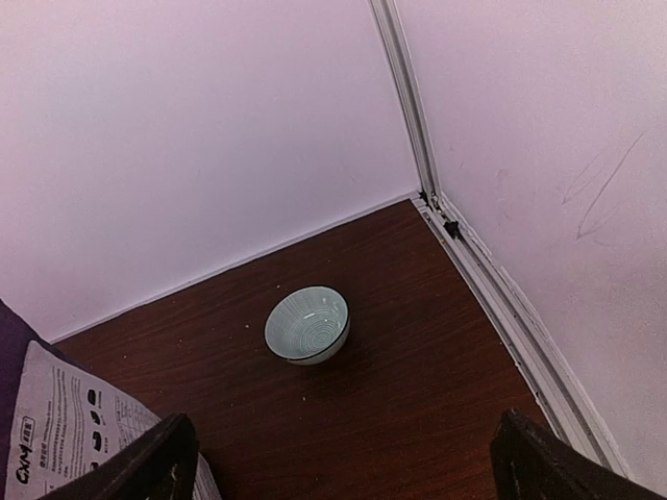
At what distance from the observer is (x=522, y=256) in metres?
0.397

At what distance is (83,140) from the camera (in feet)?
1.598

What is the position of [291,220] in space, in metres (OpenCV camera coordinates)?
(-0.089, -0.051, 0.663)

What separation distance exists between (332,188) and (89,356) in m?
0.628

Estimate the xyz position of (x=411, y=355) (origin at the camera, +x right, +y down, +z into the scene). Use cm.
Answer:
(8.7, 13.0, 40.7)

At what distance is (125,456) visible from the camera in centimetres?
6.4

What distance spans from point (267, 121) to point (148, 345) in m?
0.453

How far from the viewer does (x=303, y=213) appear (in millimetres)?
660

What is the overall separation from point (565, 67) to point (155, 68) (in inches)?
21.28

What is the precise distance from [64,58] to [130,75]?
0.438ft

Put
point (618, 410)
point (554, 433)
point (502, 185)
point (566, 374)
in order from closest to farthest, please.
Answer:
point (618, 410)
point (554, 433)
point (566, 374)
point (502, 185)

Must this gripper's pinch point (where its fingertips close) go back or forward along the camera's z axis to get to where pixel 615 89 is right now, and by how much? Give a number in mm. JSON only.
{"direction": "forward", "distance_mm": 69}

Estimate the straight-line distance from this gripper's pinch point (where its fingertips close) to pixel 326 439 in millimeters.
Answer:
312

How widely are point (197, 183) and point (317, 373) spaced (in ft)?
1.257

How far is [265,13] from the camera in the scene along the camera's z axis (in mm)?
443

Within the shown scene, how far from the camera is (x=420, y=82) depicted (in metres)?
0.506

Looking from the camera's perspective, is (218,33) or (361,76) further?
(361,76)

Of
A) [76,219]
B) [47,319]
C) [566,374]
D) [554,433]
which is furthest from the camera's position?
[47,319]

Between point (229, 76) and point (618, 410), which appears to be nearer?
point (618, 410)

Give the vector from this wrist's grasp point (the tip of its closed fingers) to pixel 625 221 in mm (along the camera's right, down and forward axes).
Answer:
(208, -74, 107)

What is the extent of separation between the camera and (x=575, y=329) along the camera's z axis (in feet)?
1.022

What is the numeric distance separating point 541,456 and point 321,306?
0.400 m

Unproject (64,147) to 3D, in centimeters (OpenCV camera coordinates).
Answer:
(-49.1, -17.9, 48.2)

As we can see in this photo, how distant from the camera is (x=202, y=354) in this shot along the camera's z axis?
0.516 meters

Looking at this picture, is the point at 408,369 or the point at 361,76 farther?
the point at 361,76

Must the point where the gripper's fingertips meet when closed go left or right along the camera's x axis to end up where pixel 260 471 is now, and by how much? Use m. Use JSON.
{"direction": "left", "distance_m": 0.093}

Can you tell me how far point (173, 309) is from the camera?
62.4 centimetres
